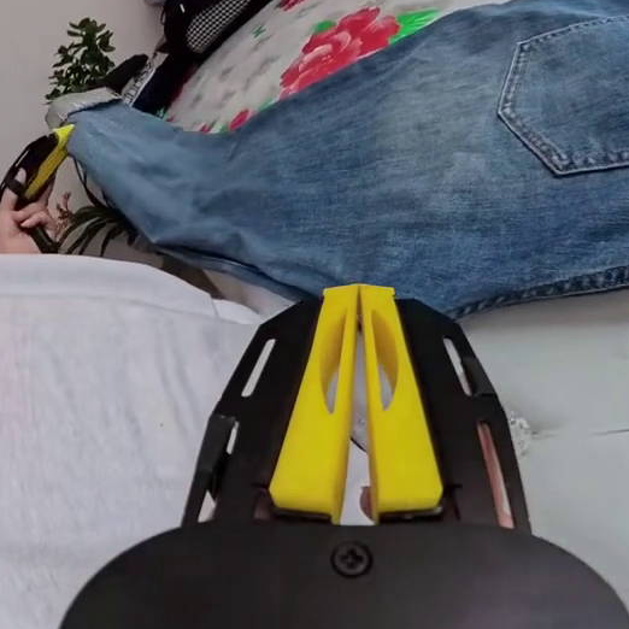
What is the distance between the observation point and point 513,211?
0.20m

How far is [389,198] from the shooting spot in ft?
0.89

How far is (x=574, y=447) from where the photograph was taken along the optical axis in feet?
0.57

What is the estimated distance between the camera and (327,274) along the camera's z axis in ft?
0.97

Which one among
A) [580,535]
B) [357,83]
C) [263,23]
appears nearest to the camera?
[580,535]

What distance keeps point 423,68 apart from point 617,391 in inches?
12.93

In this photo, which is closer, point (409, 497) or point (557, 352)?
point (409, 497)

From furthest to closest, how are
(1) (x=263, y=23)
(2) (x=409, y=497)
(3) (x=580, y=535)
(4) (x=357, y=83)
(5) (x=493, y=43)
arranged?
(1) (x=263, y=23)
(4) (x=357, y=83)
(5) (x=493, y=43)
(3) (x=580, y=535)
(2) (x=409, y=497)

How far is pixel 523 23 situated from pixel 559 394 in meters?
0.32

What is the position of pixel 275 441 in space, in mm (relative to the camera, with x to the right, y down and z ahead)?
(-9, 28, 72)

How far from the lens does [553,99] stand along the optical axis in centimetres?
18.8

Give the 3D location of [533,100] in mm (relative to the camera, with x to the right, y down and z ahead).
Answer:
(170, -168, 200)

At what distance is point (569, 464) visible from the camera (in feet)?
0.57

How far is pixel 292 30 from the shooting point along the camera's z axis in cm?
53.5

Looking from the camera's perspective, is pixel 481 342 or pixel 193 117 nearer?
pixel 481 342

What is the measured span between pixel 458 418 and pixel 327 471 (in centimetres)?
3.2

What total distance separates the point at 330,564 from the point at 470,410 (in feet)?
0.15

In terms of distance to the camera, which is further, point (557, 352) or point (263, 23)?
point (263, 23)

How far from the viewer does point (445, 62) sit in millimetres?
259

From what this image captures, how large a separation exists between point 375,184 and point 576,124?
17.3cm

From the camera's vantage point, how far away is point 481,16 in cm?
23.1

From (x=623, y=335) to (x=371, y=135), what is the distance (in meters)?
0.27

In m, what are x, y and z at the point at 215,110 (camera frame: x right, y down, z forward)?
(-0.229, -0.448, 0.661)
